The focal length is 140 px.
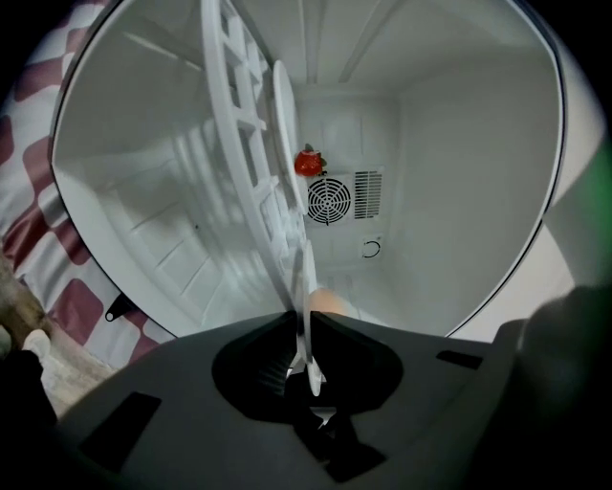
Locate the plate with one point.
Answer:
(307, 288)

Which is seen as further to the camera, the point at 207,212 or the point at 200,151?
the point at 207,212

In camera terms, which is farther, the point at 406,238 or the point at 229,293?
the point at 229,293

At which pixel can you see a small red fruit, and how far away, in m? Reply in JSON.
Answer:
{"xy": [307, 161], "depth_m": 0.153}

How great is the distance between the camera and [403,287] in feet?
0.768

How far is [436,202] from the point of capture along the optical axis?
14.1 centimetres

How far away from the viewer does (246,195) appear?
6.1 centimetres

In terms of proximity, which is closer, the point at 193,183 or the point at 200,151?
the point at 200,151

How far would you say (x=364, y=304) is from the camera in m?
0.249

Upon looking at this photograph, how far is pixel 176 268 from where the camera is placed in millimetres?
184

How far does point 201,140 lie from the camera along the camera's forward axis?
0.177 metres

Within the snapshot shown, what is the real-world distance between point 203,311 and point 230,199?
216 millimetres

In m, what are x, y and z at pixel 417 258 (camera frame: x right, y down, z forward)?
(0.175, 0.024, 0.193)

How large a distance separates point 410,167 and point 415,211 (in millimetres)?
68

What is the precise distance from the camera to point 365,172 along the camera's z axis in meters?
0.211

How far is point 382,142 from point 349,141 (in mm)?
54

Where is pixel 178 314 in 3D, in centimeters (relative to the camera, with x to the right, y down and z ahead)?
(-20.3, 11.3, 17.1)

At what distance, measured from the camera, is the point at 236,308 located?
0.284 m

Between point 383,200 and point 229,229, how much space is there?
1.001 feet

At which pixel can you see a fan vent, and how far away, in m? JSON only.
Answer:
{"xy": [330, 199], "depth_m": 0.230}
